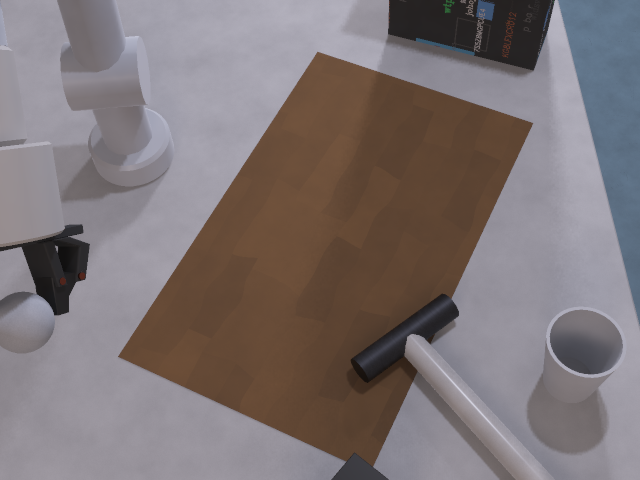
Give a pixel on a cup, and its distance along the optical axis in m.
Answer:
(581,352), 0.842 m

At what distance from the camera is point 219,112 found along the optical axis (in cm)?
103.6

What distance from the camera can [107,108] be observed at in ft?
2.960

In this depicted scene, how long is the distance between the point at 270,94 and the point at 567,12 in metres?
1.308

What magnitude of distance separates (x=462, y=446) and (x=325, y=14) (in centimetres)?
55.8

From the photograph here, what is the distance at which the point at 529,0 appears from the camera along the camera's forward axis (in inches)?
38.19

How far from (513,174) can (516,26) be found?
0.168 metres

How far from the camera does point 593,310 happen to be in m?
0.795

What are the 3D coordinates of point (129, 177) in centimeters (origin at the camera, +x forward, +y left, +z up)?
(96.7, 20.1, 6.6)

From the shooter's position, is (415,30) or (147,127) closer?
(147,127)

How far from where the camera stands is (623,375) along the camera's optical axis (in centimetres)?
84.7

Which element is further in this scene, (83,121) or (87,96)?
(83,121)

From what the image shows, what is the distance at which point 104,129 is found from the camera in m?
0.936

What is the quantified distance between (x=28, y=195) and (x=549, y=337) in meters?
0.462

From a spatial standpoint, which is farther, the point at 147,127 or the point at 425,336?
the point at 147,127

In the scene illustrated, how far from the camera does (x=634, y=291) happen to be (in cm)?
173.6

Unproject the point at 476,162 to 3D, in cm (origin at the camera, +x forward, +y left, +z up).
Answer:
(98.3, -16.8, 8.3)

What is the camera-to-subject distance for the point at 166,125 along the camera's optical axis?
98.7 centimetres
